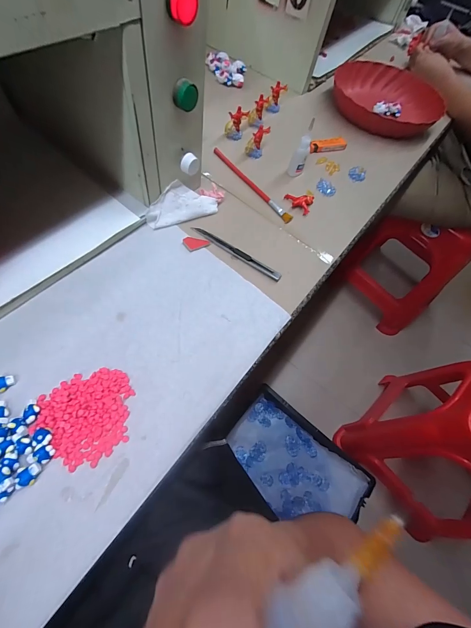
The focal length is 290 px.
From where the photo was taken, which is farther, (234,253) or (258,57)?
(258,57)

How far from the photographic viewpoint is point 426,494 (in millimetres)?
975

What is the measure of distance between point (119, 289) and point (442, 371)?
90.6 centimetres

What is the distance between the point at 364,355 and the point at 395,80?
923 millimetres

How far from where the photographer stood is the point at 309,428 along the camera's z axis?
96.3 centimetres

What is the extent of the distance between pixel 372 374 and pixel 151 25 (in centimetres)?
120.1

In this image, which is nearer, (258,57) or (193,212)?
(193,212)

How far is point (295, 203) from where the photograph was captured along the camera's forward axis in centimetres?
47.2

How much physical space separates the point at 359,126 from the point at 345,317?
753mm

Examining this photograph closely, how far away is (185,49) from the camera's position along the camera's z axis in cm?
29.4

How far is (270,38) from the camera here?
610 mm

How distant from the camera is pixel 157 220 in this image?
0.415 m

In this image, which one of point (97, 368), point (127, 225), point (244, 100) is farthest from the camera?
point (244, 100)

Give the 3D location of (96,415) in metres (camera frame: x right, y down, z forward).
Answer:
(-0.138, 0.101, 0.290)

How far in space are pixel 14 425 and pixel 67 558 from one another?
123 mm

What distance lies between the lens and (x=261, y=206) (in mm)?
466

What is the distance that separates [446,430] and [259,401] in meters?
0.522

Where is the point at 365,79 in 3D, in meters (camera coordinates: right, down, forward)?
(0.305, -0.551, 0.682)

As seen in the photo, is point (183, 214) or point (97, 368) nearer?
point (97, 368)

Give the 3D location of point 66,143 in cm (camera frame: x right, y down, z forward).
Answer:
(-25.5, -25.8, 43.9)

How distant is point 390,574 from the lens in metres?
0.229

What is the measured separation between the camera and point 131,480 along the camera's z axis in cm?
27.3

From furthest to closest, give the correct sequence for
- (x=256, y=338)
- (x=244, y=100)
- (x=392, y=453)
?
1. (x=392, y=453)
2. (x=244, y=100)
3. (x=256, y=338)
